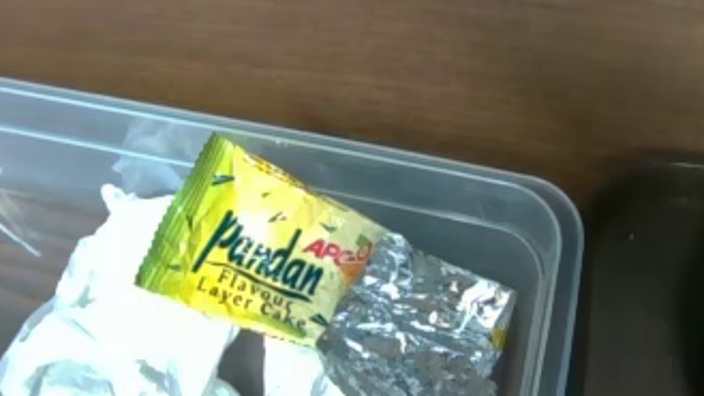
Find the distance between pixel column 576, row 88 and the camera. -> Along the camera's viewing axis, pixel column 576, row 88 is 33.9 centimeters out.
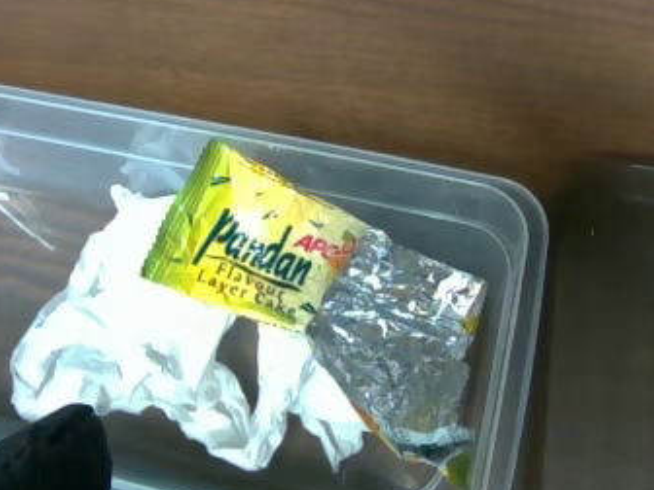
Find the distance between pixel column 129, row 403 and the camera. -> Along the camera's viewing axis, pixel column 129, row 403 is 28.0 centimeters out.
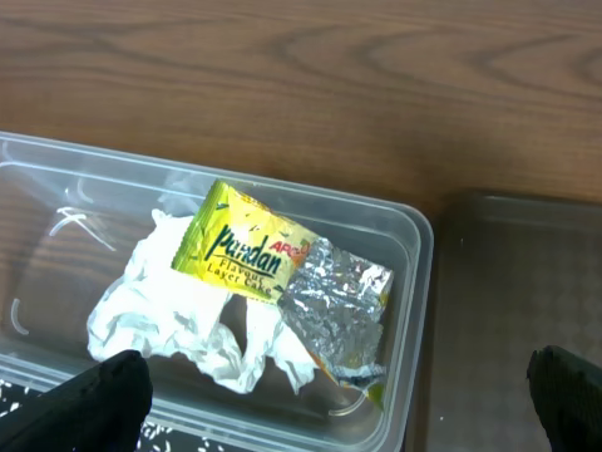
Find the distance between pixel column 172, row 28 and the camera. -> Along the camera's viewing axis, pixel column 172, row 28 is 44.1 centimeters out.
